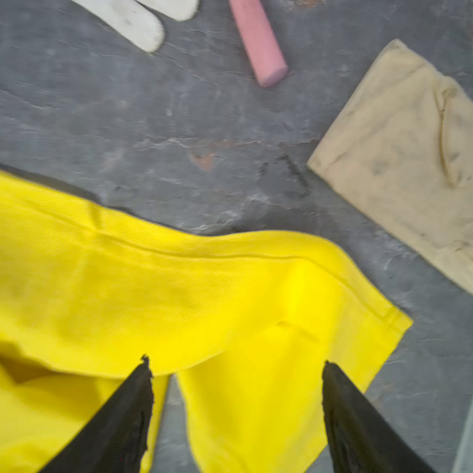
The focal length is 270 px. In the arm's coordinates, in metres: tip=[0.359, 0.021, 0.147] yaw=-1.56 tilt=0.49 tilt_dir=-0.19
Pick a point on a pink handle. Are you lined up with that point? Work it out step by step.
Pink handle: at (260, 41)
Going straight down, the gripper lands at: (219, 300)
Gap right in the picture ≈ 0.029 m
Gap up in the picture ≈ 0.188 m
Picture right, in the arm's axes = (cos(yaw), sin(yaw)) = (cos(-1.56), sin(-1.56)) = (0.011, -1.000)
Picture up, in the arm's axes = (-sin(yaw), cos(yaw)) = (1.000, 0.011)
Move = gap right × picture right + gap up × picture up = 0.029 × (0.011, -1.000) + 0.188 × (1.000, 0.011) = (0.188, -0.027) m
Target = tip + move = (0.359, 0.021) + (0.188, -0.027) = (0.547, -0.006) m
Distance to move = √(0.188² + (-0.027)²) = 0.190 m
Lined up (within 0.02 m)? 0.190 ≥ 0.02, so no
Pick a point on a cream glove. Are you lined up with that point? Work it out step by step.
Cream glove: at (415, 155)
Going straight down, the gripper lands at: (219, 300)
Gap right in the picture ≈ 0.176 m
Gap up in the picture ≈ 0.117 m
Picture right, in the arm's axes = (cos(yaw), sin(yaw)) = (cos(-1.56), sin(-1.56)) = (0.011, -1.000)
Picture up, in the arm's axes = (-sin(yaw), cos(yaw)) = (1.000, 0.011)
Move = gap right × picture right + gap up × picture up = 0.176 × (0.011, -1.000) + 0.117 × (1.000, 0.011) = (0.119, -0.175) m
Target = tip + move = (0.359, 0.021) + (0.119, -0.175) = (0.478, -0.154) m
Distance to move = √(0.119² + (-0.175)²) = 0.212 m
Lined up (within 0.02 m)? 0.212 ≥ 0.02, so no
